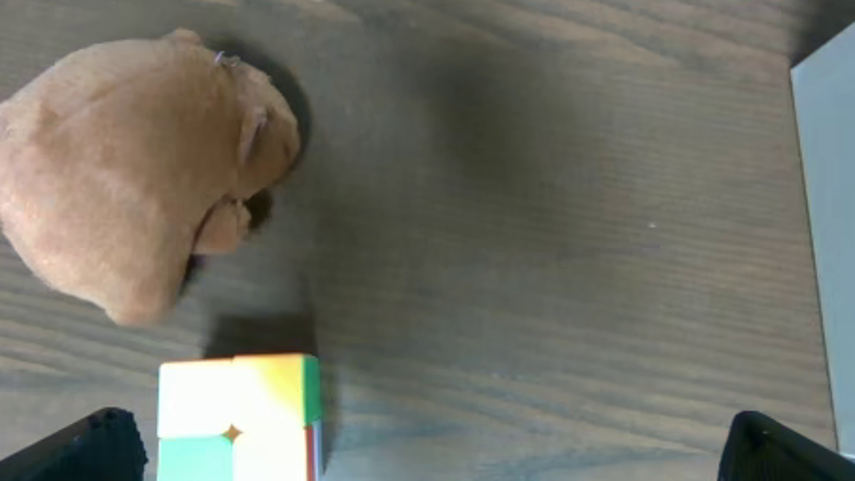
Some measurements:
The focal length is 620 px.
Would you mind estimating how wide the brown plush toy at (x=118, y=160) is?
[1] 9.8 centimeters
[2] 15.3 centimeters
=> 1
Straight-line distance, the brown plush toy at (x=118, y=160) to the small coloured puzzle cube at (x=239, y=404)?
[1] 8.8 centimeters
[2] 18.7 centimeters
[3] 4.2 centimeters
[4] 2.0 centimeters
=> 1
